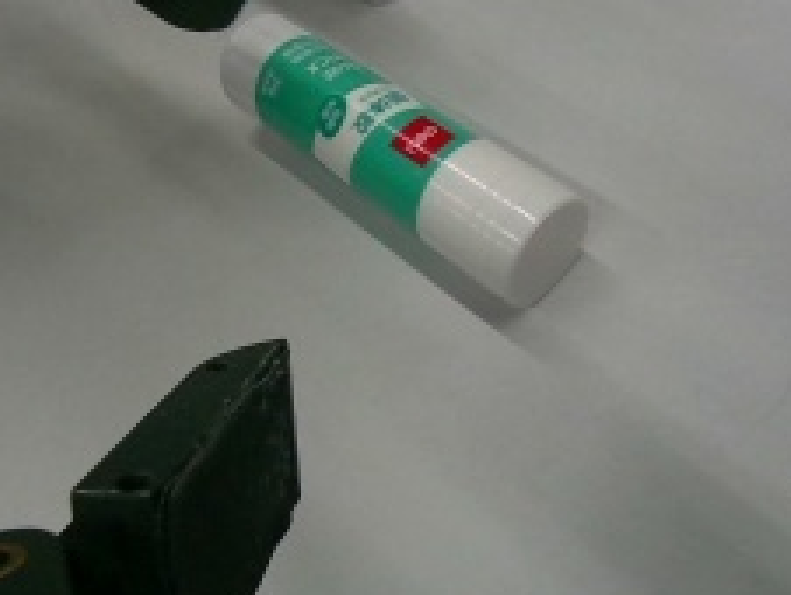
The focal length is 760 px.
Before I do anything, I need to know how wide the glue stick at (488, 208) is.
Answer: 23 millimetres
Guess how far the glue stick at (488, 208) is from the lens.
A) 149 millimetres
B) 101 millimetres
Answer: A) 149 millimetres
